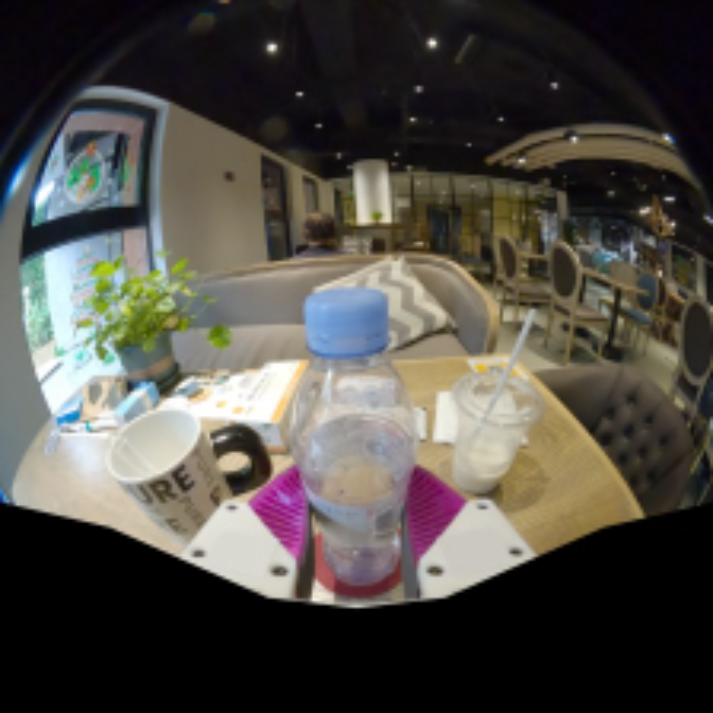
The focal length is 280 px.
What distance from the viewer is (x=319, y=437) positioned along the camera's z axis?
0.086 m

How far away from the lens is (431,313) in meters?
1.146

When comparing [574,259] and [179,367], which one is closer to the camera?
[179,367]

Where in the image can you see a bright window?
(46,303)

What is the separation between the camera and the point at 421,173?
16.593 ft

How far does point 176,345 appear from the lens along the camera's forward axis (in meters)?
1.231

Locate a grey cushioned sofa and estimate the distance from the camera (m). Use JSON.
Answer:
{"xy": [463, 303], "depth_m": 1.110}

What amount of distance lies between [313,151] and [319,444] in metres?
5.483

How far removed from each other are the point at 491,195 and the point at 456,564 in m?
6.836

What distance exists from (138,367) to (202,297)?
3.863 ft

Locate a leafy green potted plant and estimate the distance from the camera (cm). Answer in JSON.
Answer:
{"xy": [138, 316], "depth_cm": 39.8}

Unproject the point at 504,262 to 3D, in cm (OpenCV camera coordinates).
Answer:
(154.7, -97.8, 253.3)

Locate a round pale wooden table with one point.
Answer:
[97, 469]

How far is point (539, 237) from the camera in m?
5.118

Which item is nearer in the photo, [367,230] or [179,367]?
[179,367]

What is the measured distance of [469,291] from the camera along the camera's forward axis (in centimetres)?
107.1

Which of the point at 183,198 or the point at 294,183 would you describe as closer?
the point at 183,198

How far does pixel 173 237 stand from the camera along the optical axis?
5.057 feet

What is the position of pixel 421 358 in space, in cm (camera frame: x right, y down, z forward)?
(23.5, 1.1, 101.1)

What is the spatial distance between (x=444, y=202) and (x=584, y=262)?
3512 millimetres

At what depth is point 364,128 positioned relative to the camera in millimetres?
3498
